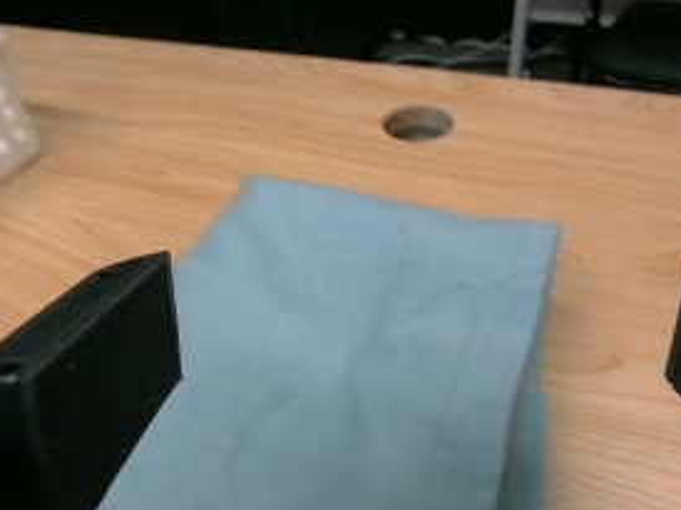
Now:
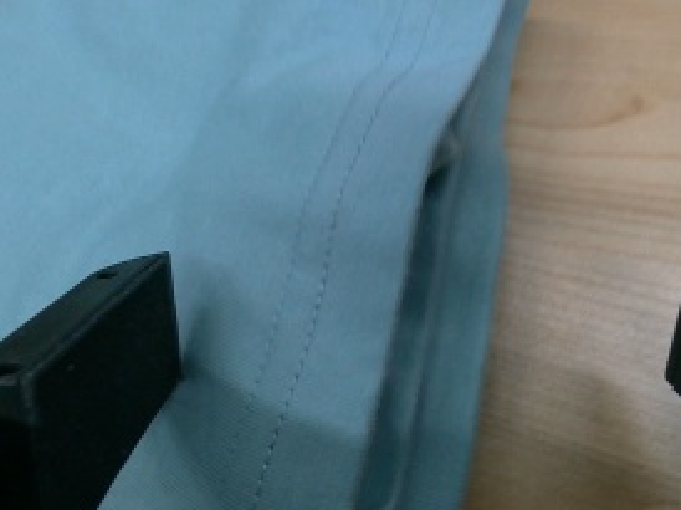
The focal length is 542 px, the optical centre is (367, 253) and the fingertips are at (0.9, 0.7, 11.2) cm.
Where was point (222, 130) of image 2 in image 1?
[374, 359]
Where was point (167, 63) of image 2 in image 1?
[330, 311]
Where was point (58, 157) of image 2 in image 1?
[256, 364]
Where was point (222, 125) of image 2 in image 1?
[375, 357]
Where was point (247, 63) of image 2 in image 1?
[389, 320]
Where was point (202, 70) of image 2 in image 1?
[355, 319]
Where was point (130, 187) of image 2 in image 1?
[307, 388]
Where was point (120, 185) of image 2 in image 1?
[300, 385]
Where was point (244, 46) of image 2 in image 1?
[386, 309]
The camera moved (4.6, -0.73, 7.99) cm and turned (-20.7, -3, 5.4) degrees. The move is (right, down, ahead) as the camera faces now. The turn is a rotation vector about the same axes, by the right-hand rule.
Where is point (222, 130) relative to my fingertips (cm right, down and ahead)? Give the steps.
Match in image 1: (374, 359)
Lens distortion: small
Corrected for the turn = (374, 359) rotated by (20.7, 3, -5.4) degrees = (403, 159)
Parallax in x = 403 − 222 = 181 px
Pixels from centre = 403 − 367 = 36 px
Depth = (focal length × move right − pixels from centre × move ahead) / parallax = (542 × 4.6 − 36 × 7.99) / 181 = (2493.2 − 287.64) / 181 = 2205.56 / 181 = 12.2 cm
Right of the camera = (x − centre x) × depth / focal length = (222 − 367) × 12.2 / 542 = -3.3 cm
Down from the camera = (y − centre y) × depth / focal length = (130 − 253) × 12.2 / 542 = -2.8 cm
From the fingertips = (right, down, depth) − fingertips = (-3.3, -2.8, 12.2) − (0.9, 0.7, 11.2) = (-4.2, -3.5, 1.0) cm
Would closing now pinch that exact spot? no
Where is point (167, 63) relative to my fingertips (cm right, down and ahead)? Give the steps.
Match in image 1: (330, 311)
Lens distortion: small
Corrected for the turn = (330, 311) rotated by (20.7, 3, -5.4) degrees = (354, 114)
Parallax in x = 354 − 167 = 187 px
Pixels from centre = 354 − 367 = -13 px
Depth = (focal length × move right − pixels from centre × move ahead) / parallax = (542 × 4.6 − (-13) × 7.99) / 187 = (2493.2 − (-103.87)) / 187 = 2597.07 / 187 = 13.9 cm
Right of the camera = (x − centre x) × depth / focal length = (167 − 367) × 13.9 / 542 = -5.1 cm
Down from the camera = (y − centre y) × depth / focal length = (63 − 253) × 13.9 / 542 = -4.9 cm
From the fingertips = (right, down, depth) − fingertips = (-5.1, -4.9, 13.9) − (0.9, 0.7, 11.2) = (-6.0, -5.6, 2.7) cm
Would closing now pinch that exact spot? no
